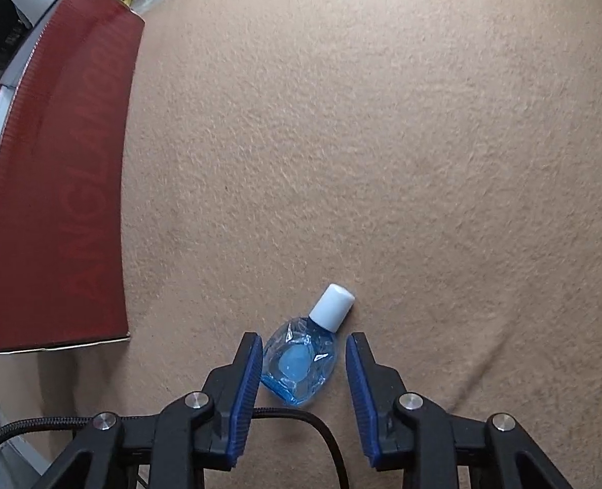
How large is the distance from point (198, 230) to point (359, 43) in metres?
0.14

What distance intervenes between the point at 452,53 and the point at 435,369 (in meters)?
0.16

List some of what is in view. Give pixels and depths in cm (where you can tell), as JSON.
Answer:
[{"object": "black cable", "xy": [327, 440]}, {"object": "small clear-blue bottle", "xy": [298, 365]}, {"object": "tan blanket", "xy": [403, 161], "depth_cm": 13.7}]

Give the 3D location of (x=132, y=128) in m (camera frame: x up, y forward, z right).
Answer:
(0.094, 0.211, -0.134)

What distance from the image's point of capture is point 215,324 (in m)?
0.16

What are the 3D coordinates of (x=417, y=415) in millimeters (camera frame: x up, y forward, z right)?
(-44, 68, 30)

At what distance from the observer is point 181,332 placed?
16.9 centimetres

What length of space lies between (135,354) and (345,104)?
203 millimetres

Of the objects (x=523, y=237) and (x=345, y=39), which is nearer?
(x=523, y=237)

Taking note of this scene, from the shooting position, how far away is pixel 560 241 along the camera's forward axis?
4.18 inches

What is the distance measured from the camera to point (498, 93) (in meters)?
0.12

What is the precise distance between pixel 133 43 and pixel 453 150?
288 millimetres

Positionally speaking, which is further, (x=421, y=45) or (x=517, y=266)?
(x=421, y=45)

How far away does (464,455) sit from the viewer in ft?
0.19

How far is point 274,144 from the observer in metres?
0.16

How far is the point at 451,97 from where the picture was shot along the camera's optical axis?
13.1 cm

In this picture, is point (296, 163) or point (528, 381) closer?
point (528, 381)

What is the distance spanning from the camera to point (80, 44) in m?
0.16
